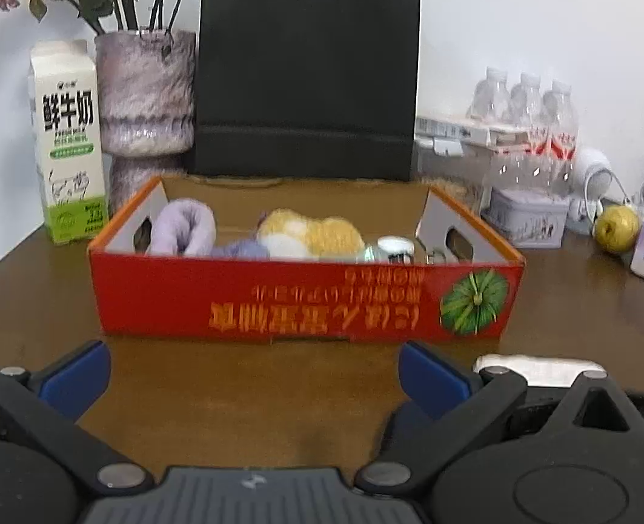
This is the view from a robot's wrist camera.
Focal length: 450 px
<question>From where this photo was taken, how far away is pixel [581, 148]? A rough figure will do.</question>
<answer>64 centimeters</answer>
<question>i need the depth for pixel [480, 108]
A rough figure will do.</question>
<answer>61 centimeters</answer>
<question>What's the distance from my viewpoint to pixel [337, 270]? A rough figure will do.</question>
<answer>31 centimeters</answer>
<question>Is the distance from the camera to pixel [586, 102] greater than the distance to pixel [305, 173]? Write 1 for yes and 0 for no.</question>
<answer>1</answer>
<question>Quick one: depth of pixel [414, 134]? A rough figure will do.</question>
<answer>51 centimeters</answer>
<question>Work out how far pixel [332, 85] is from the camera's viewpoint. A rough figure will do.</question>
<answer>48 centimeters</answer>
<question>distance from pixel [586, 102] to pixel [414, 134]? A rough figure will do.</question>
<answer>38 centimeters</answer>
